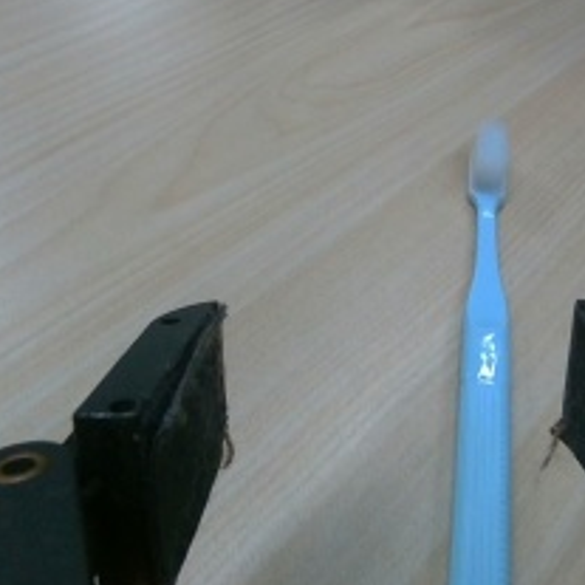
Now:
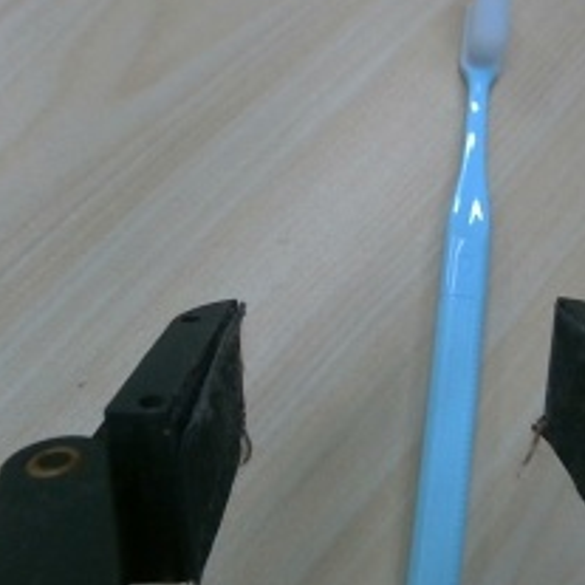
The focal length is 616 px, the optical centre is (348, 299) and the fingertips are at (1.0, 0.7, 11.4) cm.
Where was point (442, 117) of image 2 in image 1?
[454, 233]
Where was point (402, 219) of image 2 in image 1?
[420, 316]
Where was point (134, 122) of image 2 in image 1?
[162, 230]
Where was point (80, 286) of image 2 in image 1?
[84, 368]
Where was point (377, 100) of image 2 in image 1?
[392, 217]
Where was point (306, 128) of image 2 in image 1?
[325, 238]
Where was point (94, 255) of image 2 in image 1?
[105, 340]
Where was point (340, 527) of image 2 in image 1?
out of view
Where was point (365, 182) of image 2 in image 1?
[382, 282]
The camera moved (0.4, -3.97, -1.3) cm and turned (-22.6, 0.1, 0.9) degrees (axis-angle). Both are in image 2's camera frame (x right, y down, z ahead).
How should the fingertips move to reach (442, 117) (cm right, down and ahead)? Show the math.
Same point in image 1: (454, 233)
Lens distortion: small
Without the rotation = (454, 233) rotated by (22.6, -0.1, -0.9) degrees = (464, -40)
Shift in y = -40 − 117 = -157 px
Pixels from centre = -40 − 299 = -339 px
Depth = (focal length × move down − pixels from centre × move ahead) / shift = (616 × (-3.97) − (-339) × (-1.3)) / (-157) = (-2445.52 − 440.7) / (-157) = -2886.22 / (-157) = 18.4 cm
Right of the camera = (x − centre x) × depth / focal length = (442 − 348) × 18.4 / 616 = 2.8 cm
Down from the camera = (y − centre y) × depth / focal length = (117 − 299) × 18.4 / 616 = -5.4 cm
From the fingertips = (right, down, depth) − fingertips = (2.8, -5.4, 18.4) − (1.0, 0.7, 11.4) = (1.8, -6.1, 7.0) cm
Between the fingers? no
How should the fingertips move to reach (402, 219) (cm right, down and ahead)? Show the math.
Same point in image 1: (420, 316)
Lens distortion: small
Without the rotation = (420, 316) rotated by (22.6, -0.1, -0.9) degrees = (422, 61)
Shift in y = 61 − 219 = -158 px
Pixels from centre = 61 − 299 = -238 px
Depth = (focal length × move down − pixels from centre × move ahead) / shift = (616 × (-3.97) − (-238) × (-1.3)) / (-158) = (-2445.52 − 309.4) / (-158) = -2754.92 / (-158) = 17.4 cm
Right of the camera = (x − centre x) × depth / focal length = (402 − 348) × 17.4 / 616 = 1.5 cm
Down from the camera = (y − centre y) × depth / focal length = (219 − 299) × 17.4 / 616 = -2.3 cm
From the fingertips = (right, down, depth) − fingertips = (1.5, -2.3, 17.4) − (1.0, 0.7, 11.4) = (0.5, -3.0, 6.0) cm
Between the fingers? no
